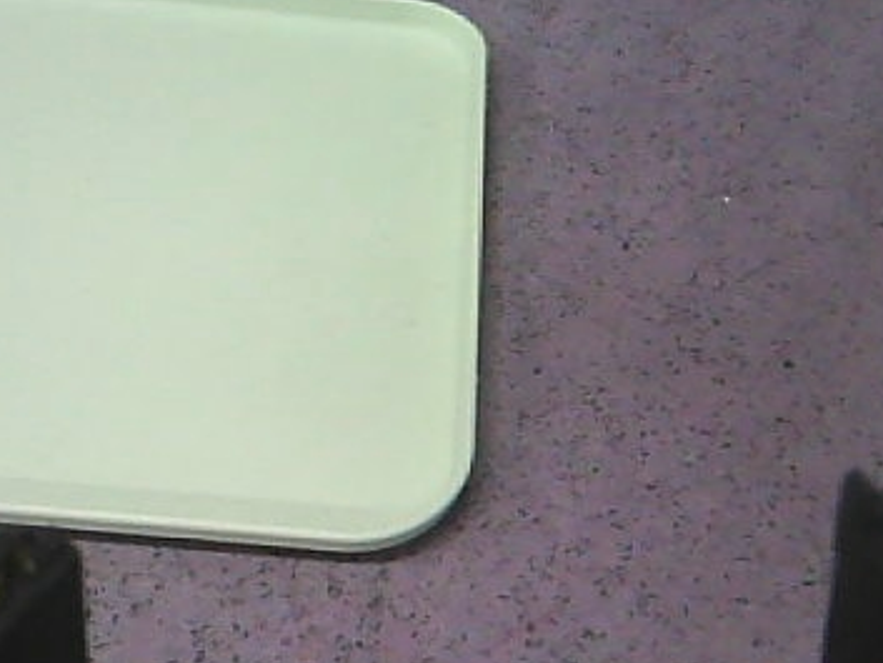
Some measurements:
Operator: Would the tray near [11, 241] remain out ahead of the end effector after it moves 23 cm forward? Yes or no?
Robot: Yes
Operator: How far do I shift left or right to line up with the tray? [cm] A rough figure will do. Count right as positive.
Robot: -14
